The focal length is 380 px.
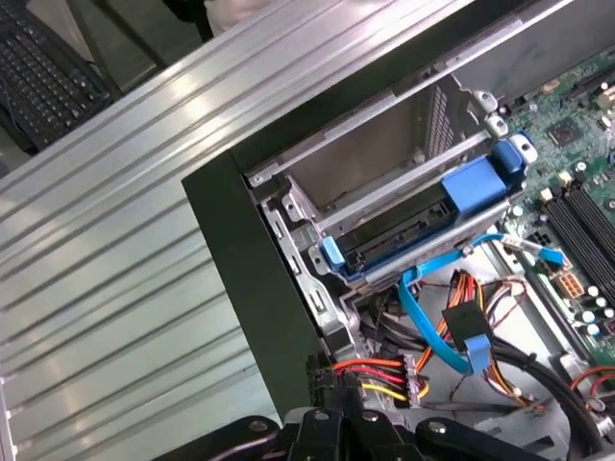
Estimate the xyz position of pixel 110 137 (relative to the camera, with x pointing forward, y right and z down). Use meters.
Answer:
(0.484, -0.252, -0.125)

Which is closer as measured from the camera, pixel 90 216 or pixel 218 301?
pixel 218 301

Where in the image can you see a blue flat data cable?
(422, 322)

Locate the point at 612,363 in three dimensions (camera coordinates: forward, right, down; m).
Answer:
(0.287, 0.233, 0.098)

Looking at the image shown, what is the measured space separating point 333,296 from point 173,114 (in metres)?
0.358

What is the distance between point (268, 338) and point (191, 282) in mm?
242

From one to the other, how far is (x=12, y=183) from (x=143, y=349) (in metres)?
0.314

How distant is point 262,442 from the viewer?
99mm

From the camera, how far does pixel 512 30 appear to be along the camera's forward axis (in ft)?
0.665

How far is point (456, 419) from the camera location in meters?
0.313

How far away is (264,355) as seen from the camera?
7.72 inches

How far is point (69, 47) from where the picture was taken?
65.8 centimetres

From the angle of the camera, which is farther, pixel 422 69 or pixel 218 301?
pixel 218 301

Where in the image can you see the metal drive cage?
(385, 153)

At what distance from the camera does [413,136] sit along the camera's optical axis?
0.327 m

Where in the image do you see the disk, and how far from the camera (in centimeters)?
[407,233], 21.2 centimeters

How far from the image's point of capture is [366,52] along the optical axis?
1.364 ft

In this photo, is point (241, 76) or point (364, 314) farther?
point (241, 76)

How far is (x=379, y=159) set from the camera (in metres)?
0.339

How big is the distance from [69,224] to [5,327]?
0.491 ft
